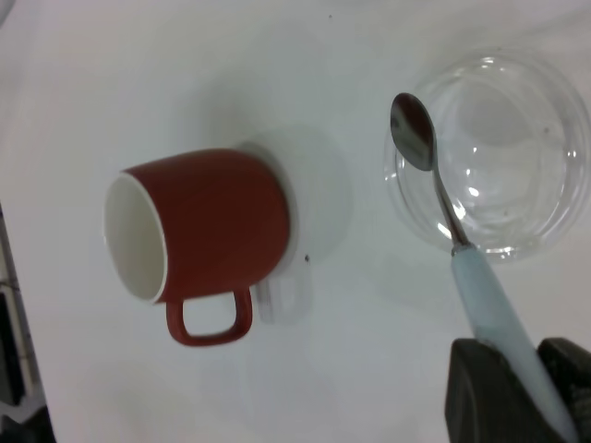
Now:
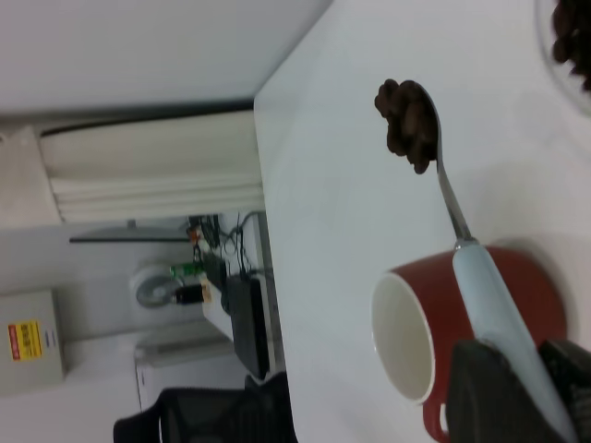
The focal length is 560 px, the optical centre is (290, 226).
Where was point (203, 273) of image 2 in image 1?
out of view
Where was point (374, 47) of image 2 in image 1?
out of view
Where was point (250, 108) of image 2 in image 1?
out of view
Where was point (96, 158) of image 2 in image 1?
out of view
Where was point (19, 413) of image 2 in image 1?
out of view
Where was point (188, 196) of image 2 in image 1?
out of view
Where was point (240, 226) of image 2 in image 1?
out of view
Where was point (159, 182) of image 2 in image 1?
out of view
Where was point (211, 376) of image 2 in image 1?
out of view
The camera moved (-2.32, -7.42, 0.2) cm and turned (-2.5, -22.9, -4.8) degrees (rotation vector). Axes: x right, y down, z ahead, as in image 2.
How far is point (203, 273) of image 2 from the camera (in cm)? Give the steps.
Same point in image 1: out of view, so can't triangulate
Estimated depth ≈ 220.2 cm
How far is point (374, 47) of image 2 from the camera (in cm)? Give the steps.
Same point in image 1: out of view, so can't triangulate
Estimated depth ≈ 49.6 cm
